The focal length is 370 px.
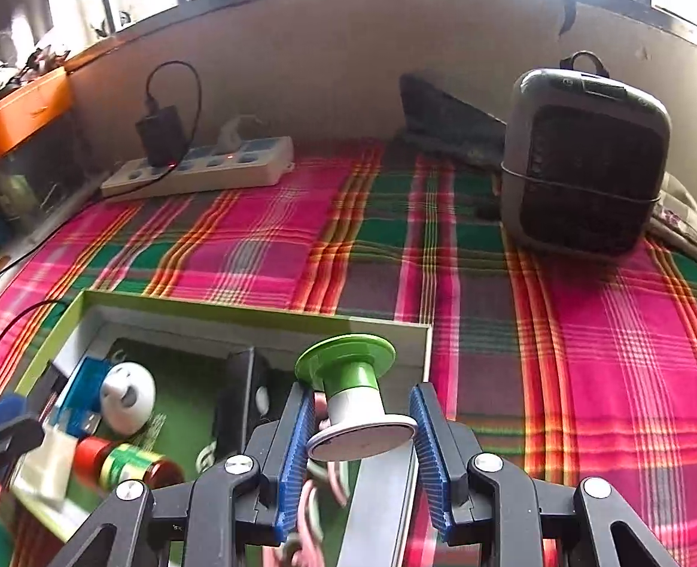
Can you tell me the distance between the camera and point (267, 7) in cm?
32.9

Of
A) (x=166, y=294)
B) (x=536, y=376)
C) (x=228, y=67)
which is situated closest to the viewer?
(x=536, y=376)

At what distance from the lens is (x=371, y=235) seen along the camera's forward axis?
28.3cm

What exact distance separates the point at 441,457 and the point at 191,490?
0.06 m

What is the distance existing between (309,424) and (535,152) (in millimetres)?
202

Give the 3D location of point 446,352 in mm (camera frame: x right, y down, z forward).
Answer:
(55, 38, 198)

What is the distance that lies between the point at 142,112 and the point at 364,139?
0.33m

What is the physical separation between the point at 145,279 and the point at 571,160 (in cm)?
32.5

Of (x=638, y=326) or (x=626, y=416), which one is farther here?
(x=638, y=326)

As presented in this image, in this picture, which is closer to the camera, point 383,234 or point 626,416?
point 626,416

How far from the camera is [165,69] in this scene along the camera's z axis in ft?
1.29

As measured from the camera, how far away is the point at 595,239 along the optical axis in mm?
215

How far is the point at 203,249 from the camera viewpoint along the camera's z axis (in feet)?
0.94

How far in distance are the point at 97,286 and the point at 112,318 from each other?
0.244ft

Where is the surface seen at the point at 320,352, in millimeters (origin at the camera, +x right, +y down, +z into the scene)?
(-8, 21, 111)

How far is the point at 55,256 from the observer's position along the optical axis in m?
0.34

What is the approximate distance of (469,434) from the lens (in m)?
0.09

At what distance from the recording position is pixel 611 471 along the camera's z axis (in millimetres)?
130

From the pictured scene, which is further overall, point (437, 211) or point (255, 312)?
point (437, 211)

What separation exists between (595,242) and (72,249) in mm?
509

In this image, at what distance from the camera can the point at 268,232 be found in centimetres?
29.5

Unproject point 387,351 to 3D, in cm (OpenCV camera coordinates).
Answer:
(1.2, 2.2, 11.6)

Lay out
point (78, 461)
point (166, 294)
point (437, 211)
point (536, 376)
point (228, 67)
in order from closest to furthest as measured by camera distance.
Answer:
point (78, 461), point (536, 376), point (166, 294), point (437, 211), point (228, 67)
